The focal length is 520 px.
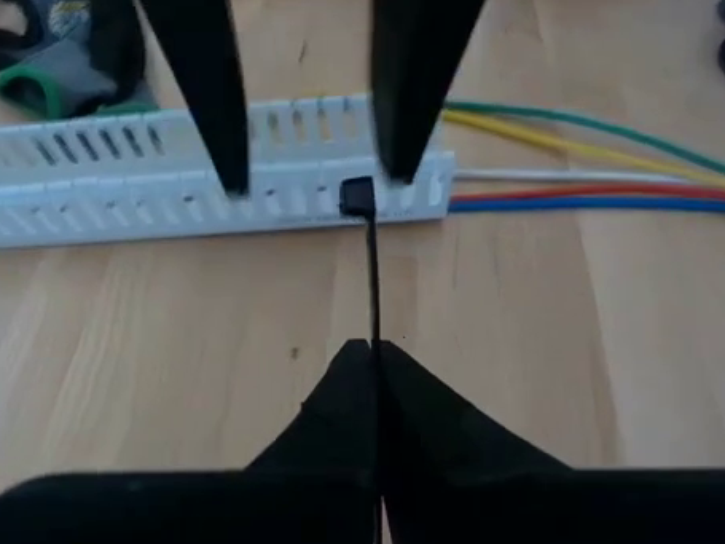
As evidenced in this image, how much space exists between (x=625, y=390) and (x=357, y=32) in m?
0.300

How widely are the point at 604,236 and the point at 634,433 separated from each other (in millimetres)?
103

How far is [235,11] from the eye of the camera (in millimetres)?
407

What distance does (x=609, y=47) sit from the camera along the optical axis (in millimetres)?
363

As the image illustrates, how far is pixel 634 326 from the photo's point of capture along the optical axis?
25.0 centimetres

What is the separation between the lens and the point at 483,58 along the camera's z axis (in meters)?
0.363

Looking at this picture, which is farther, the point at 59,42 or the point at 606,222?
the point at 59,42

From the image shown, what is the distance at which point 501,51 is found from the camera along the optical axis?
1.200ft

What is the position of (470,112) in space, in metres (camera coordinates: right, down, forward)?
(0.069, -0.101, 0.333)

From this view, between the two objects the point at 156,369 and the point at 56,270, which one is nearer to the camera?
the point at 156,369

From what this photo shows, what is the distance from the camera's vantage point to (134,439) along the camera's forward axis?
0.744 feet

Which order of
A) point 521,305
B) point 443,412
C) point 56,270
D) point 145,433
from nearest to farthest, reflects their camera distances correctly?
1. point 443,412
2. point 145,433
3. point 521,305
4. point 56,270

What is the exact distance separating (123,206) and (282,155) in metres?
0.097

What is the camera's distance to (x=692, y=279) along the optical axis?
0.263m

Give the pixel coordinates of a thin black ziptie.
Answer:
[373,276]

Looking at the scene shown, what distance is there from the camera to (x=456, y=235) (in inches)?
11.12

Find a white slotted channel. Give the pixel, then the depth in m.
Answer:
(104, 182), 0.253 m

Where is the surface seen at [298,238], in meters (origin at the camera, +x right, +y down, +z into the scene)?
(-0.036, -0.018, 0.285)

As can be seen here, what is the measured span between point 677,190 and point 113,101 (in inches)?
13.61
